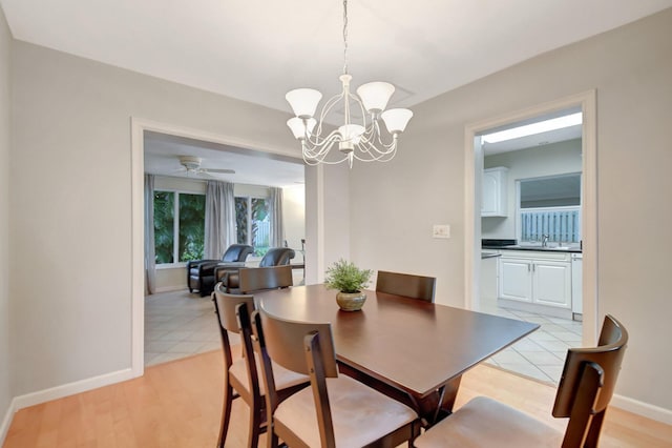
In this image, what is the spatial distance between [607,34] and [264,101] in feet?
8.90

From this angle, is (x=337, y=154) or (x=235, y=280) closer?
(x=337, y=154)

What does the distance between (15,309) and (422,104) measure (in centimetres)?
364

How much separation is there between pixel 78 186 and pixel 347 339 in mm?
2307

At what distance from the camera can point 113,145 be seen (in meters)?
2.38

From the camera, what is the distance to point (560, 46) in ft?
7.13

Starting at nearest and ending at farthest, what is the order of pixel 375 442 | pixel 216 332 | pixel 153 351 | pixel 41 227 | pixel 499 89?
pixel 375 442 < pixel 41 227 < pixel 499 89 < pixel 153 351 < pixel 216 332

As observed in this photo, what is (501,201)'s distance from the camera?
16.5 feet

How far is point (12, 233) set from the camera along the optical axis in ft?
6.63

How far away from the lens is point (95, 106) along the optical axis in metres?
2.31

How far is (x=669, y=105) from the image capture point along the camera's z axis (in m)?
1.80

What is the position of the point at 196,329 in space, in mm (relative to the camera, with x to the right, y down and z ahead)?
(-1660, 1259, 3668)

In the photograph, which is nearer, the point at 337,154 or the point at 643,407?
the point at 643,407

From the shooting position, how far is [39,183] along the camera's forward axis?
212cm

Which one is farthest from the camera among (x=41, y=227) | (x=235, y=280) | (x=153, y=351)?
(x=235, y=280)

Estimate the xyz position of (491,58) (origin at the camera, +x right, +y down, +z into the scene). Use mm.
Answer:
(1178, -1249, 2322)

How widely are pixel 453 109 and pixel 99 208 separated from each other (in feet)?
10.1

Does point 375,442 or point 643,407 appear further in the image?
point 643,407

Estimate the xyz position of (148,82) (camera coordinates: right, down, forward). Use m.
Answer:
(-1.54, -1.16, 2.53)

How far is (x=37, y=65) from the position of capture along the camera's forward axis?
213 cm

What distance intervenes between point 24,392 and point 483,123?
391 cm

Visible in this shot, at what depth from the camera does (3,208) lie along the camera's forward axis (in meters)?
1.87

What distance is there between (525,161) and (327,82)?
3.77m
